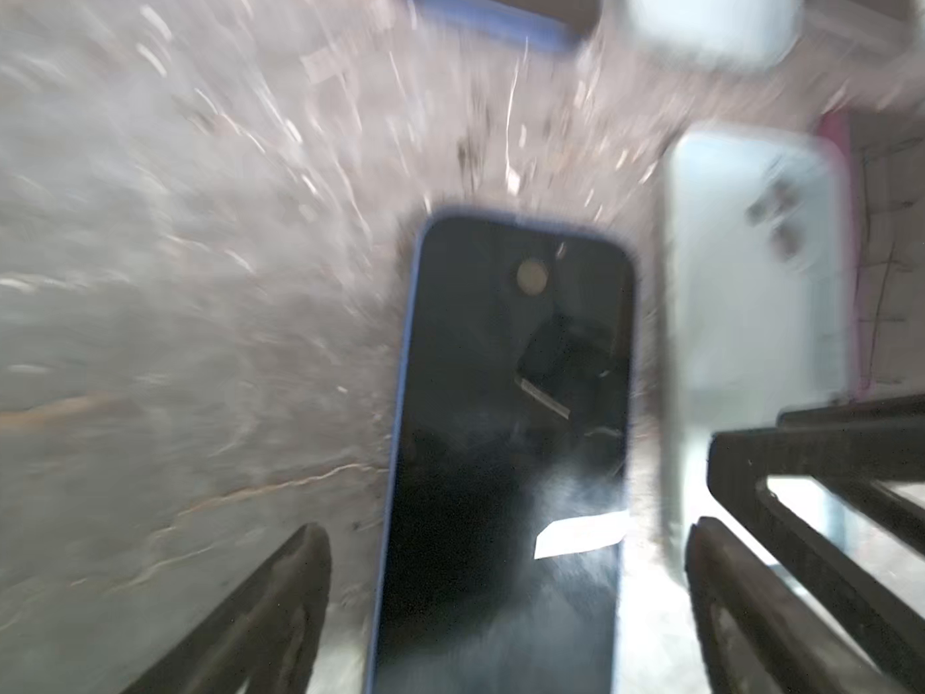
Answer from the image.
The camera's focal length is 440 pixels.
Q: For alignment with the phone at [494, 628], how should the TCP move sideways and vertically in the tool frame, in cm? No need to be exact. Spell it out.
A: left by zero centimetres, down by five centimetres
